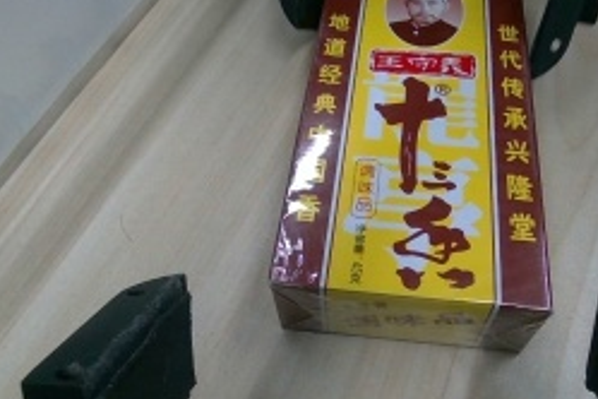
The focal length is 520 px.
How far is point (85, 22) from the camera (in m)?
0.158
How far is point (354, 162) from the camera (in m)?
0.123
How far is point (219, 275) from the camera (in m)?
0.137
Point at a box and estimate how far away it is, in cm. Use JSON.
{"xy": [411, 253], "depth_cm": 11.2}
